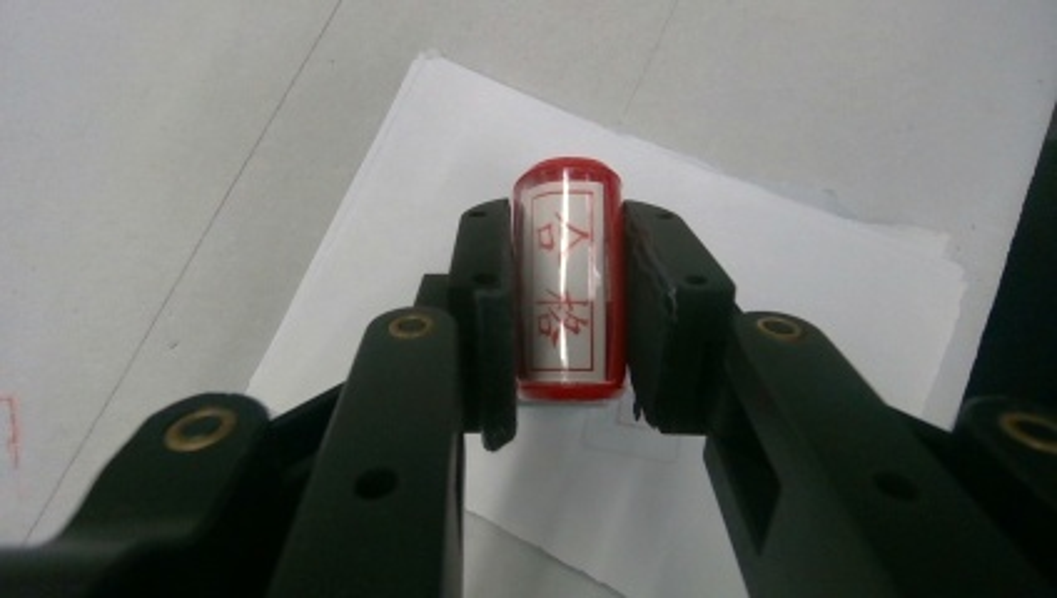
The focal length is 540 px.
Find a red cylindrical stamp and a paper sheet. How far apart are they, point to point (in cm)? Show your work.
Red cylindrical stamp: pixel (567, 193), depth ≈ 10.3 cm
Paper sheet: pixel (597, 489), depth ≈ 13.1 cm
Difference in the image plane ≈ 6.7 cm
Depth difference = 13.1 − 10.3 = 2.8 cm
Distance = √(difference in the image plane² + depth difference²) = √(6.7² + 2.8²) = 7.3 cm
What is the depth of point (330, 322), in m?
0.140
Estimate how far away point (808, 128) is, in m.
0.151
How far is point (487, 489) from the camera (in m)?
0.131
